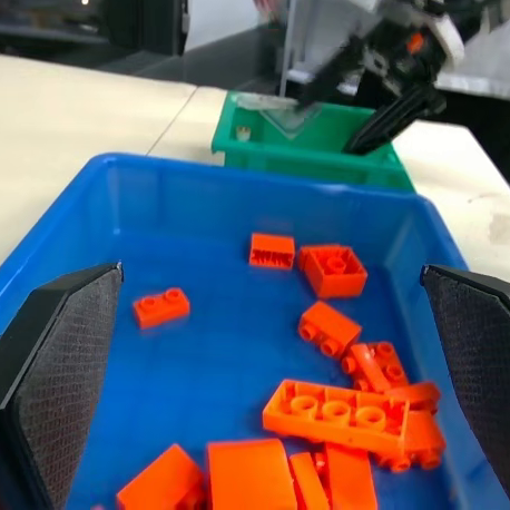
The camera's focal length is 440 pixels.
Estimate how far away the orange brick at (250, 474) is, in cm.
16.3
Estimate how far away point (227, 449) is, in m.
0.170
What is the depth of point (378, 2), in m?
0.288
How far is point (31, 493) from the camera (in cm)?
6.2
